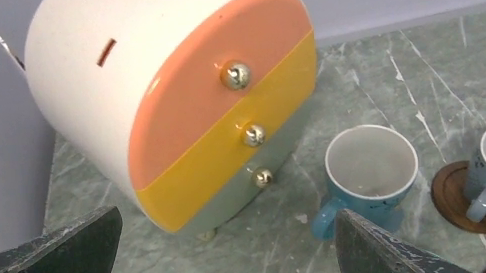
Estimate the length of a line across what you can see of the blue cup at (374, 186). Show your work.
True size ≈ 7.1 cm
Endpoints: (326, 177), (407, 193)
Size in pixels = √((407 - 326)² + (193 - 177)²) = 83 px
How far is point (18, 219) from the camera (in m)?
0.502
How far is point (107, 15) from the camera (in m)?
0.297
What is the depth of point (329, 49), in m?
0.588
